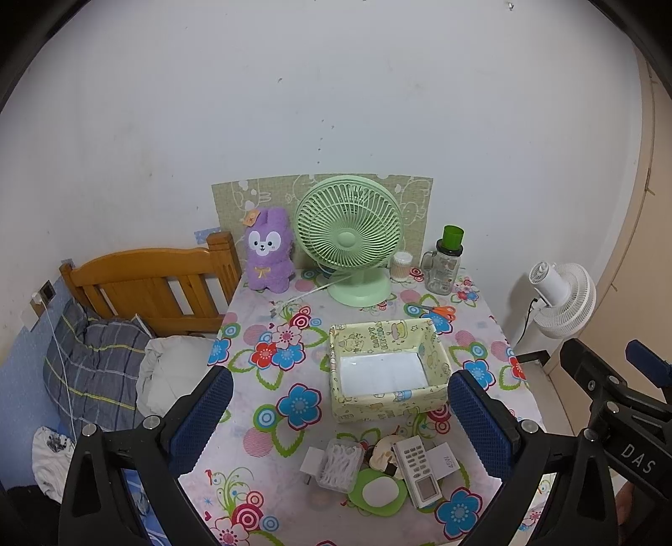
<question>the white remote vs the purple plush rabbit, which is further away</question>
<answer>the purple plush rabbit</answer>
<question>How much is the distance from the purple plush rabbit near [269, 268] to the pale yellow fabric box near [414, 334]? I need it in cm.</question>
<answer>39.4 cm</answer>
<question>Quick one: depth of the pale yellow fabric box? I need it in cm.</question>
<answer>49.4 cm</answer>
